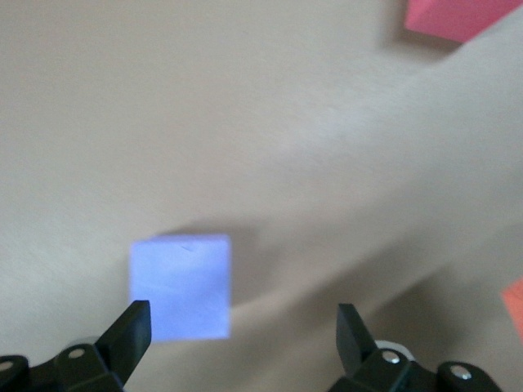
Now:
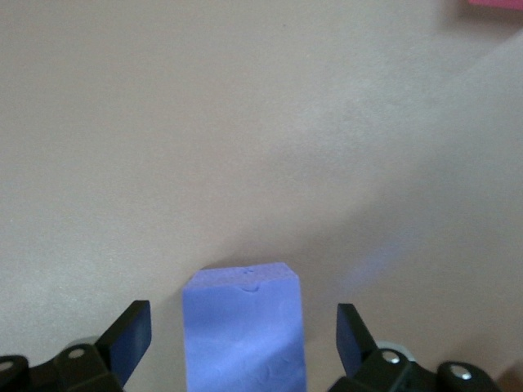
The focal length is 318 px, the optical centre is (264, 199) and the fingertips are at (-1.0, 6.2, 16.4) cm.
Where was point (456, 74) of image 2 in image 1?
[392, 88]
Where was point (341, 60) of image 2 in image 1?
[294, 67]
